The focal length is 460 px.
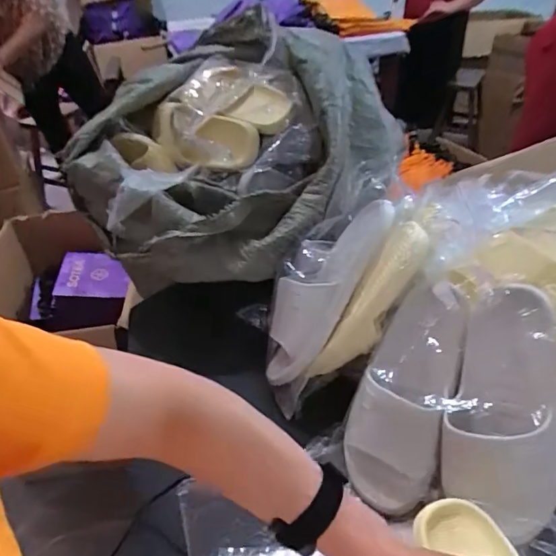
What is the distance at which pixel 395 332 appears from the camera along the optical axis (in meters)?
0.53

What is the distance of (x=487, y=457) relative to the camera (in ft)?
1.47

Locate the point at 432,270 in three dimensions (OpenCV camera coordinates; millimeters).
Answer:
(176, -8, 527)

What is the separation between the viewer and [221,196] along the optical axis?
738 millimetres

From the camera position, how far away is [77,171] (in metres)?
0.74

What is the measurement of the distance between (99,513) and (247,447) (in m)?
0.28

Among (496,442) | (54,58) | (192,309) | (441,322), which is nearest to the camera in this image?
(496,442)

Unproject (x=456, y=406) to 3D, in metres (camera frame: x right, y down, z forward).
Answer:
(0.177, 0.127, 0.459)

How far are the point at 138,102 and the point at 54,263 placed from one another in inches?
37.41

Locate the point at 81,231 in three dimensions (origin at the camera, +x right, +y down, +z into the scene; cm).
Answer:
(-63.5, -14.9, 148.9)

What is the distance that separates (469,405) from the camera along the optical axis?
45.4 cm

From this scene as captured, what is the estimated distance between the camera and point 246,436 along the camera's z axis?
0.34m

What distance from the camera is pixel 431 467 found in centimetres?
48.5

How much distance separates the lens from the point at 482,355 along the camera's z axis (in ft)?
1.55

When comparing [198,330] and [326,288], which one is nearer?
[326,288]

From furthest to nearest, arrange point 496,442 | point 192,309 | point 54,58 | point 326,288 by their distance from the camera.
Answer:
point 54,58, point 192,309, point 326,288, point 496,442

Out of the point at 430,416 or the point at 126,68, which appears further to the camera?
the point at 126,68

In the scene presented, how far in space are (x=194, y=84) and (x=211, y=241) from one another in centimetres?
28.7

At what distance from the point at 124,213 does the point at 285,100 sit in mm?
323

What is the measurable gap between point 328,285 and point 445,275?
0.443ft

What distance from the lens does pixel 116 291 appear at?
1.53m

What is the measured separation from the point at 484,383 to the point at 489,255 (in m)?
0.14

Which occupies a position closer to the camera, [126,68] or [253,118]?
[253,118]
